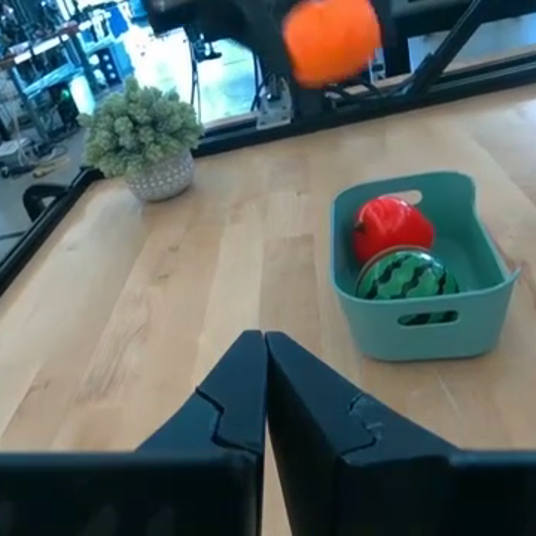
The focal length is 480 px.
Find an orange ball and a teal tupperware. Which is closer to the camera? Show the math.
Orange ball: at (329, 27), depth ≈ 24.1 cm
Teal tupperware: at (389, 341), depth ≈ 29.5 cm
Depths: 24.1 < 29.5
Answer: orange ball
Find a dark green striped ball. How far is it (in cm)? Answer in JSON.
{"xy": [402, 274], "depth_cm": 29.1}
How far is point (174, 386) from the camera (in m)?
0.35
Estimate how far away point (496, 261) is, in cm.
30.3
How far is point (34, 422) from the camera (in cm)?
35.4
